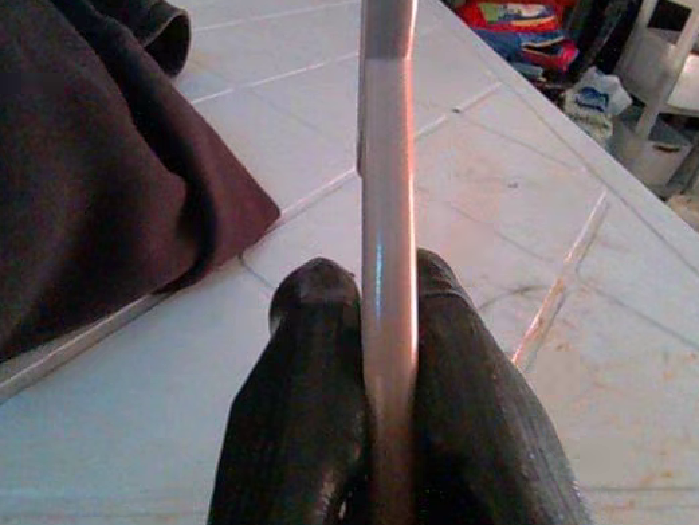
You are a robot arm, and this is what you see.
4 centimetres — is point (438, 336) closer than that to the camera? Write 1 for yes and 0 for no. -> 0
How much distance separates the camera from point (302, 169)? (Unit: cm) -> 24
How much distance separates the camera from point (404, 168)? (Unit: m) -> 0.08
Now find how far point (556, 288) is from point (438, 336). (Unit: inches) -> 6
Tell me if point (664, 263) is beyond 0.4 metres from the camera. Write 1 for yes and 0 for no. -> 0
